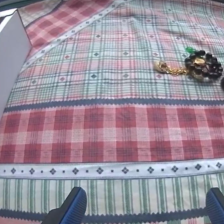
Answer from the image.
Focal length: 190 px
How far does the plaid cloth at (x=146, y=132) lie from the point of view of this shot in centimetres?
26.0 cm
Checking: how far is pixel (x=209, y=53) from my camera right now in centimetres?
31.8 cm
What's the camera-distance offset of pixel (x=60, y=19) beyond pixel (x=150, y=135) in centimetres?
13.9 cm
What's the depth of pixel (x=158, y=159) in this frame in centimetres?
24.2 cm
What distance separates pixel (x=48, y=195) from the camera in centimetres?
22.8 cm
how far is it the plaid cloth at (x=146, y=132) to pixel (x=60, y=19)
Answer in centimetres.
32.5 cm
